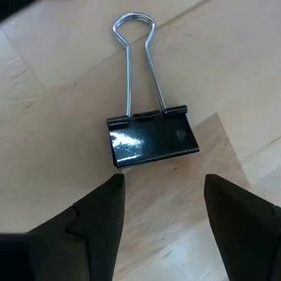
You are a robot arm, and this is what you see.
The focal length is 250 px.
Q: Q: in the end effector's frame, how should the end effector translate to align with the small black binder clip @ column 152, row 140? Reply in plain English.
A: In its own frame, the gripper should go toward the small black binder clip @ column 152, row 140 by 7 millimeters to the left and 22 millimeters up.
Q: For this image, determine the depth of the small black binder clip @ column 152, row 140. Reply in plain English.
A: Relative to the camera, the small black binder clip @ column 152, row 140 sits at a depth of 100 millimeters.
